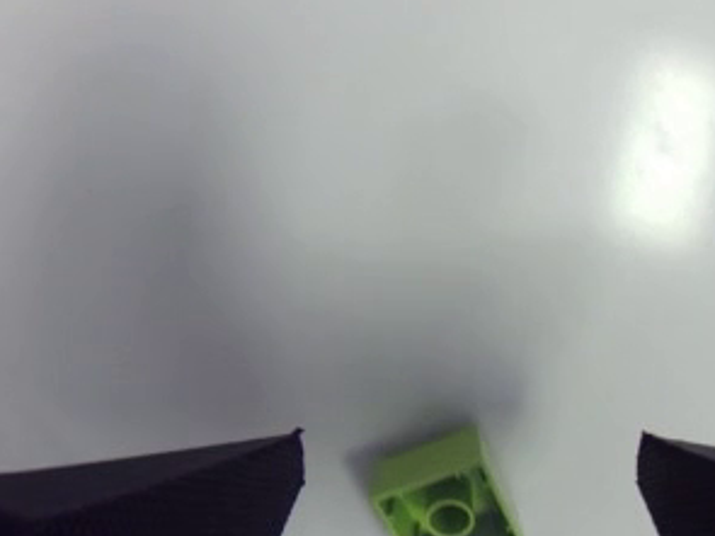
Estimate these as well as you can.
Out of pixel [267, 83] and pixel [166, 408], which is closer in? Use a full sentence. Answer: Between pixel [267, 83] and pixel [166, 408], the lens is nearest to pixel [267, 83].
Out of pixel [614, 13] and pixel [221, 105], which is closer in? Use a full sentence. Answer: Between pixel [614, 13] and pixel [221, 105], the lens is nearest to pixel [614, 13].
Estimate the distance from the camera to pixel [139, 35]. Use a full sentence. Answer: The depth of pixel [139, 35] is 14 centimetres.
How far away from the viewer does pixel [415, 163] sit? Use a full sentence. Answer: Pixel [415, 163] is at a depth of 14 centimetres.
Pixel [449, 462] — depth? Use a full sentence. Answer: Along the camera's viewing axis, pixel [449, 462] is 14 centimetres out.
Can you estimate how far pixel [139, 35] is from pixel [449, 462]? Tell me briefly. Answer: Straight-line distance, pixel [449, 462] to pixel [139, 35]: 15 centimetres.
